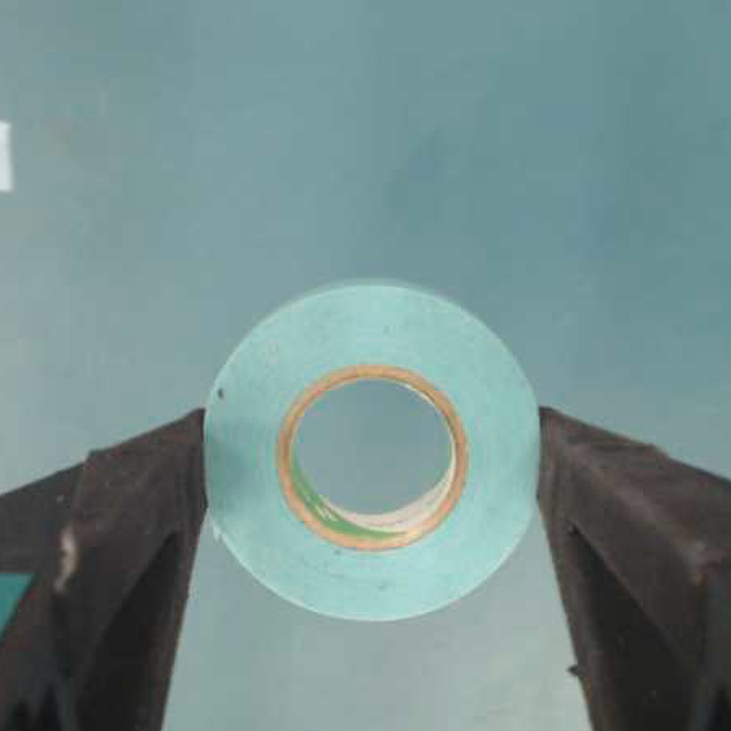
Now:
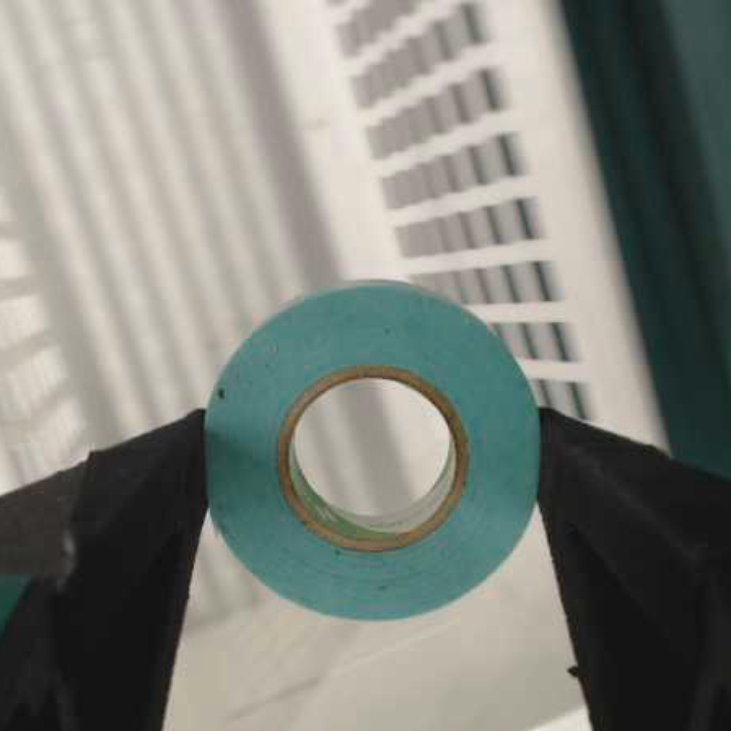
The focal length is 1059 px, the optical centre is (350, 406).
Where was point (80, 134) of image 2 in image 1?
out of view
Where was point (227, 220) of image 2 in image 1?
out of view
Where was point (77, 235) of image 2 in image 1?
out of view
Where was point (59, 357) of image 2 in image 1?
out of view
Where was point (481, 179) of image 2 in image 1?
out of view
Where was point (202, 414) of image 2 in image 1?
on the gripper
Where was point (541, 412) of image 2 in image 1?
on the gripper
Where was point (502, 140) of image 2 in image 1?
out of view
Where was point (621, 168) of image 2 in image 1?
out of view
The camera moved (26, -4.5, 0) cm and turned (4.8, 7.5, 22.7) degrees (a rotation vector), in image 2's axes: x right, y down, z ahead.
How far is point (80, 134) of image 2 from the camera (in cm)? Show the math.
Same point in image 1: out of view, so can't triangulate
Estimated depth ~ 32.1 cm
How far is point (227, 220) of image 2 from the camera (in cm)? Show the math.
Same point in image 1: out of view, so can't triangulate
Estimated depth ~ 33.5 cm
